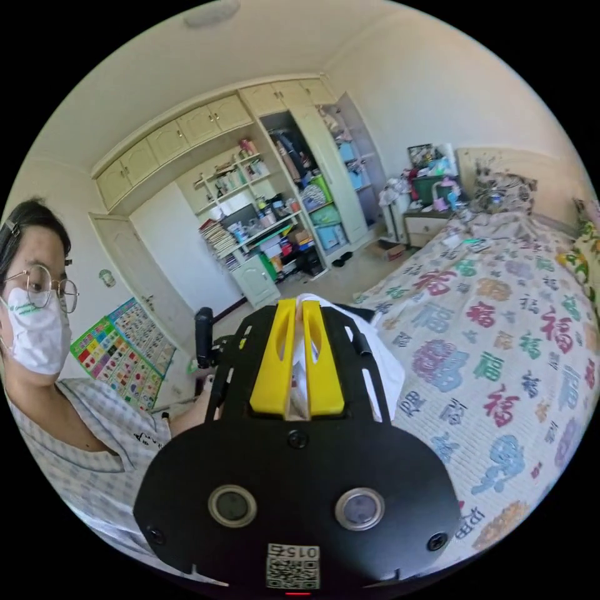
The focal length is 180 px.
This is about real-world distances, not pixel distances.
The segment joining the point at 237,205 and the point at 264,188 has a length of 0.50 m.
Of the point at 404,353 and the point at 269,287, the one sitting further away is the point at 269,287.
From the point at 404,353 to the point at 269,287 it is 2.22 m.
The camera's distance to the point at 303,154 comes out to 2.01 m.
The real-world distance between the point at 285,199 and the point at 393,177 is approximately 1.58 m.
